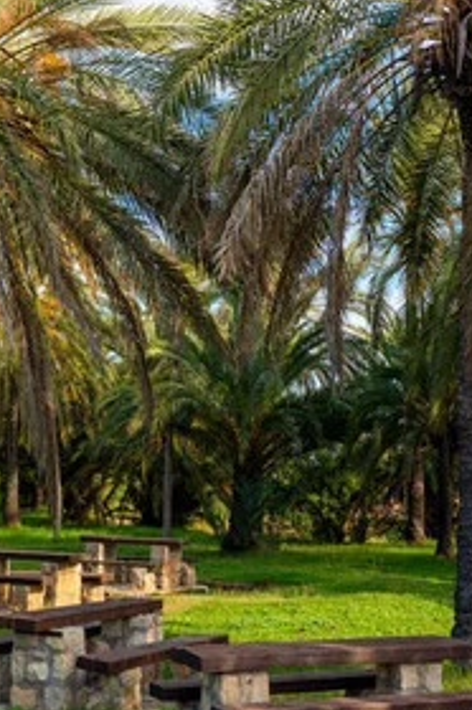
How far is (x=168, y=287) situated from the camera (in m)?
13.7

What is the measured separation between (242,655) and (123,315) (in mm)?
7168

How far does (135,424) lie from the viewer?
2756 cm

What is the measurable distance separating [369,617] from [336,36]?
6430mm

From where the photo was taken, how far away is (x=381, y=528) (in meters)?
33.6

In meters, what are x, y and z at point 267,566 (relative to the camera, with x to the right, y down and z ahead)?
(0.53, 3.46, 22.84)

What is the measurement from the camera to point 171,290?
13771 millimetres

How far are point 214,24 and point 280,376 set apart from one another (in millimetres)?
15812

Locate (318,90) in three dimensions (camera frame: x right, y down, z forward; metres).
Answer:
(0.69, -2.22, 11.32)

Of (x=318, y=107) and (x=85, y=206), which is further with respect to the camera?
(x=85, y=206)

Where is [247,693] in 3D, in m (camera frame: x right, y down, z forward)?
(0.07, 1.89, 7.89)

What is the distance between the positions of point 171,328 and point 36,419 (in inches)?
74.9

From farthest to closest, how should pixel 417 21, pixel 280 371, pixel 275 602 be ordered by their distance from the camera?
pixel 280 371
pixel 275 602
pixel 417 21

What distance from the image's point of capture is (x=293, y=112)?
1142 cm

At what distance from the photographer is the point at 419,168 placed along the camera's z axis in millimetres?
13842

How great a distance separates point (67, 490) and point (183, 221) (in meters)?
25.1

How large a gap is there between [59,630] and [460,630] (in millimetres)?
3228

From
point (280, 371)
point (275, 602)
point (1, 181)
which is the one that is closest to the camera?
point (1, 181)

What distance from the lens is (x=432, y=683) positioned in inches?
345

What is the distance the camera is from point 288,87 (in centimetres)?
1117

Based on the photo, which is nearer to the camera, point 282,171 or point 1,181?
point 282,171

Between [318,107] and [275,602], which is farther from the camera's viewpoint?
[275,602]

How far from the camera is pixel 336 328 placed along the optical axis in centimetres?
1050
